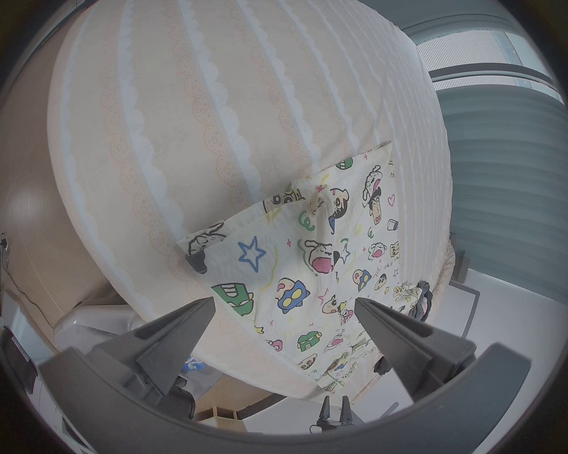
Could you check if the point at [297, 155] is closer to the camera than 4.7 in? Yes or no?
no
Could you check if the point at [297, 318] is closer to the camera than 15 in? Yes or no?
yes
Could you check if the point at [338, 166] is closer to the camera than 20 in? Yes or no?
yes
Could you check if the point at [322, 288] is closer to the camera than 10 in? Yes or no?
yes
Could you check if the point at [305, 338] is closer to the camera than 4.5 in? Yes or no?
no
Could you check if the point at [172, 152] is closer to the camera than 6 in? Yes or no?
yes
